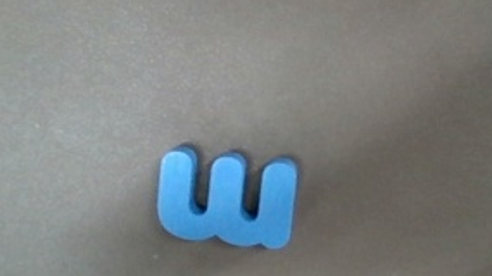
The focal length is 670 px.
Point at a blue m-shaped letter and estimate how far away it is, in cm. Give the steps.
Location: (230, 199)
Edges: (158, 190), (294, 206)
Size in the image = sqrt((294 - 158)^2 + (206 - 190)^2) = 137 px
Real size: about 3.7 cm
Depth = focal length * real size / size in the image = 670 * 3.7 / 137 = 18.1 cm
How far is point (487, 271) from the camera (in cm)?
19.0
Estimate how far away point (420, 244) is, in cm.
18.9
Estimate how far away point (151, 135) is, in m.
0.187
